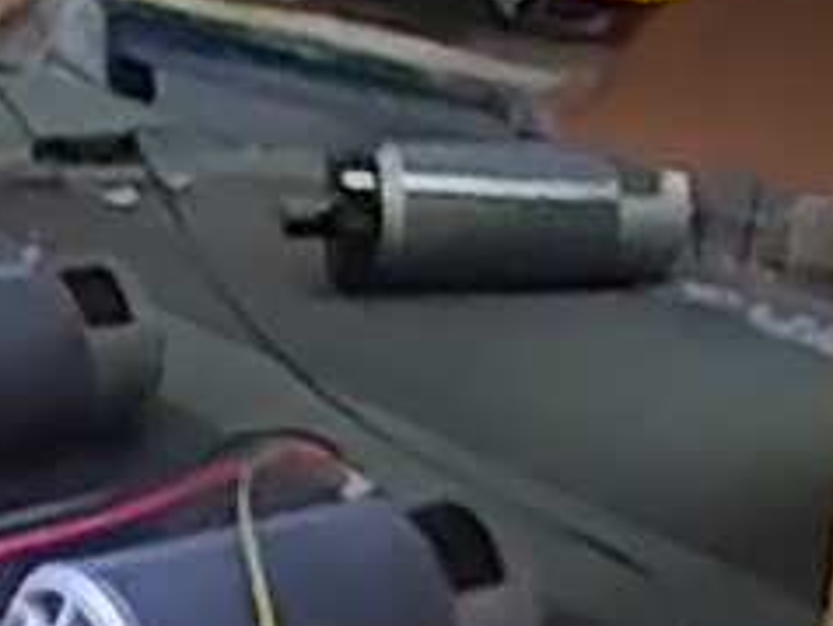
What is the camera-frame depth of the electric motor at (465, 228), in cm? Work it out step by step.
Edge pixels: (283, 217), (697, 217)
Physical size across the line of sight ≈ 23.9 cm
Size in pixels = 697 - 283 = 414 px
Focal length ≈ 2430 px
Distance from the camera = focal length · physical size / size in pixels = 2430 · 23.9 / 414 = 140.3 cm
